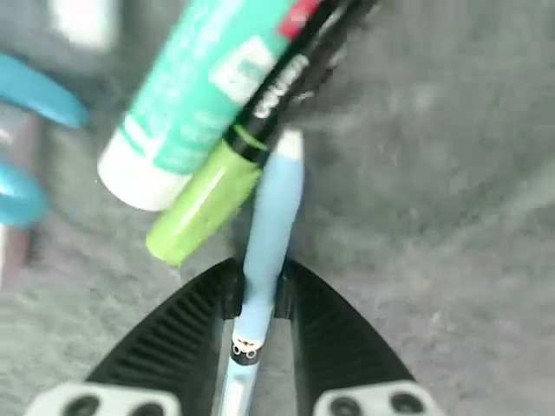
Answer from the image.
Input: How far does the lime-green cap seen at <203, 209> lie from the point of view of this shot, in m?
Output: 0.100 meters
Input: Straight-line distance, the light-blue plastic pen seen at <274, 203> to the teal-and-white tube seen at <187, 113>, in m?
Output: 0.033 meters
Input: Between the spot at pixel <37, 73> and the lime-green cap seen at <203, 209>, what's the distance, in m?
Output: 0.051 meters
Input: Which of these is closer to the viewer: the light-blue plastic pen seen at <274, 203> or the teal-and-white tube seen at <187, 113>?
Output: the teal-and-white tube
